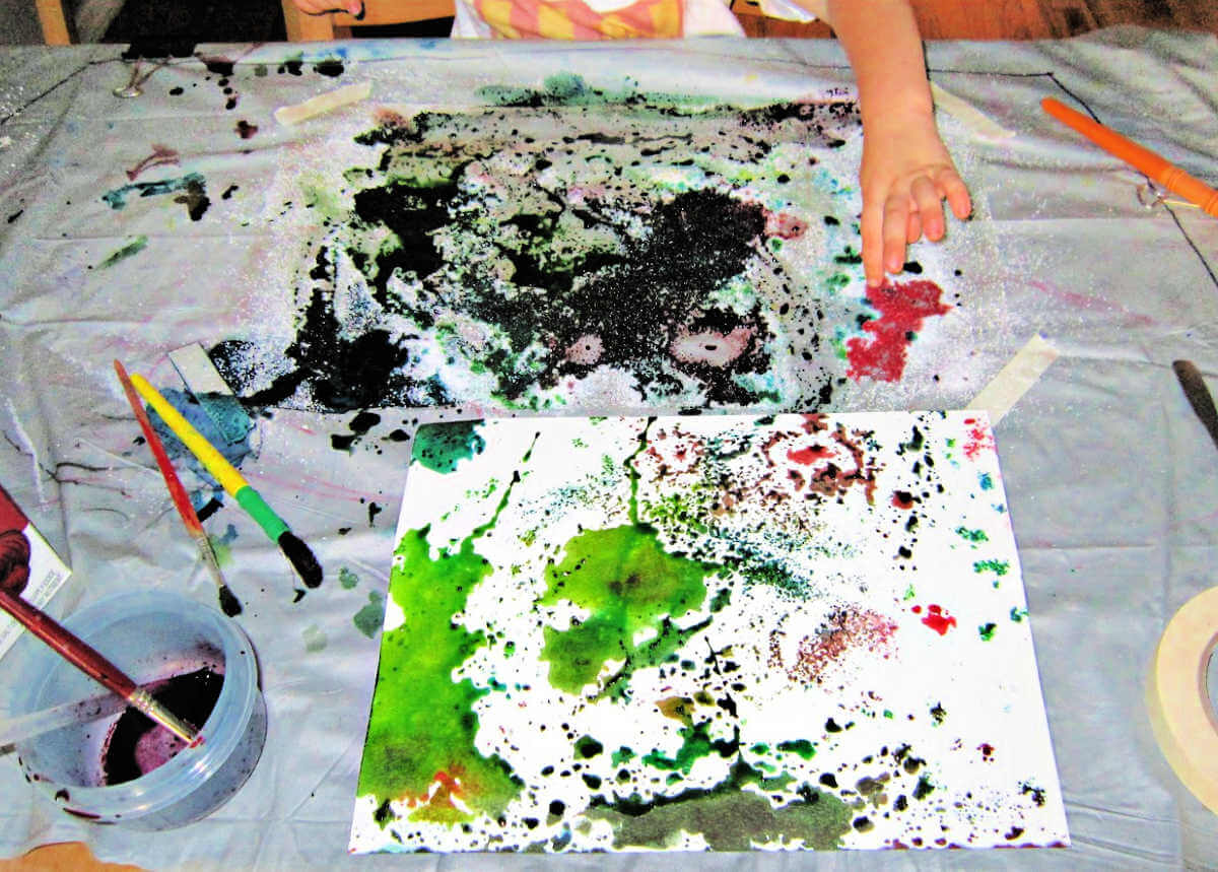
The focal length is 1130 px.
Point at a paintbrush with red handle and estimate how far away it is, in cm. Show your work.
Pixel: (178, 494)
Endpoints: (115, 360), (237, 614)
Size in the image = sqrt((237 - 115)^2 + (614 - 360)^2) = 282 px
Physical size: about 17.7 cm
Depth = focal length * physical size / size in the image = 1130 * 17.7 / 282 = 70.9 cm
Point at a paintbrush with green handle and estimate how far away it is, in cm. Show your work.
Pixel: (233, 482)
Endpoints: (134, 373), (319, 583)
Size in the image = sqrt((319 - 134)^2 + (583 - 373)^2) = 280 px
Physical size: about 17.4 cm
Depth = focal length * physical size / size in the image = 1130 * 17.4 / 280 = 70.2 cm
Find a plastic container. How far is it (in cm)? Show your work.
Pixel: (145, 659)
Endpoints: (45, 791), (245, 634)
Size in the image = sqrt((245 - 45)^2 + (791 - 634)^2) = 254 px
Physical size: about 13.7 cm
Depth = focal length * physical size / size in the image = 1130 * 13.7 / 254 = 60.9 cm
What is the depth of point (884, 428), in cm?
71.5
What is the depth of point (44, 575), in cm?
68.1
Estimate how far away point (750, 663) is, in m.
0.636
